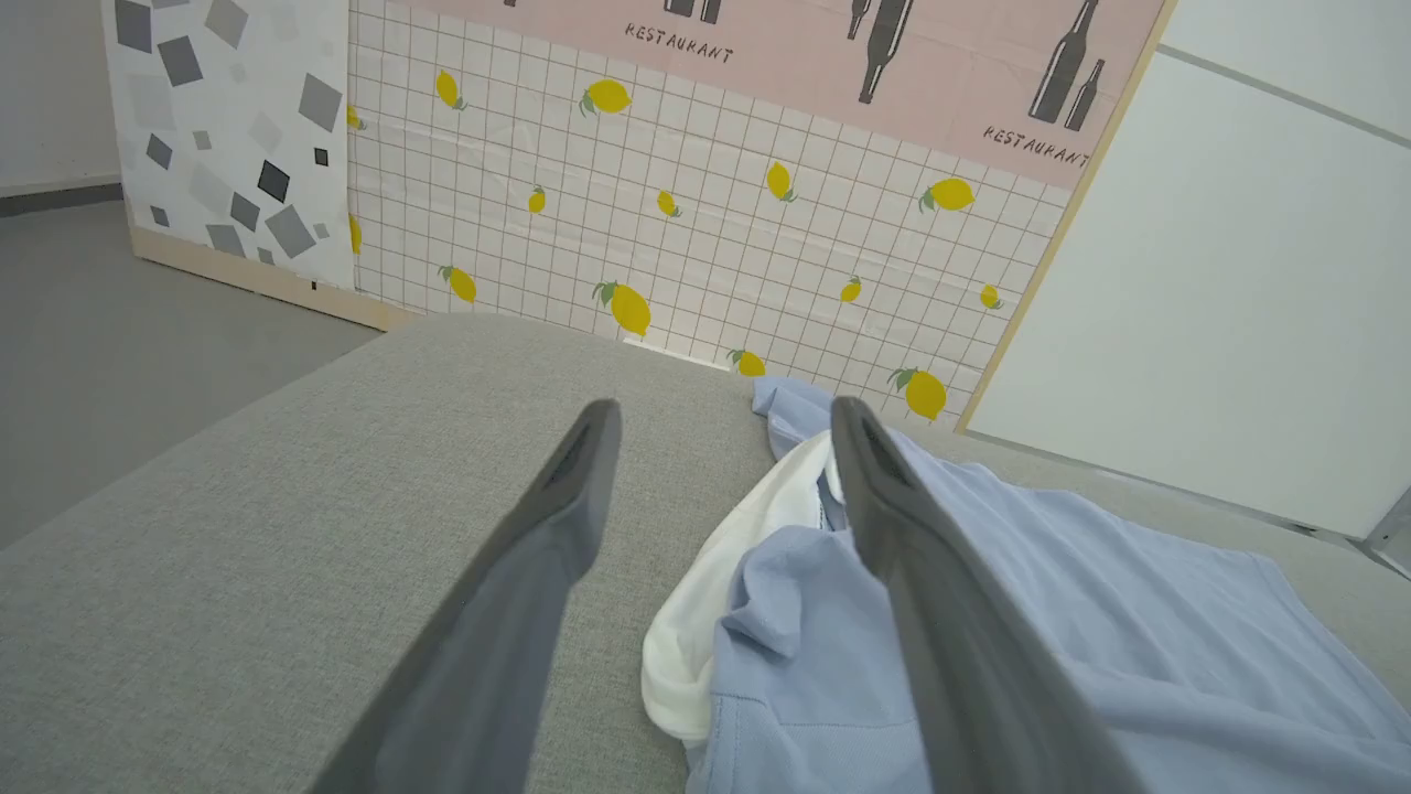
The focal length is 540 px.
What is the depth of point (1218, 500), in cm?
123.3
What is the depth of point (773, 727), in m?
0.202
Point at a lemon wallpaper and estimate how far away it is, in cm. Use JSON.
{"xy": [590, 194], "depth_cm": 97.2}
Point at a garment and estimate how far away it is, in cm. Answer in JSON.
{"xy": [1241, 707], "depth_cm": 27.6}
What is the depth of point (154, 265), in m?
1.218
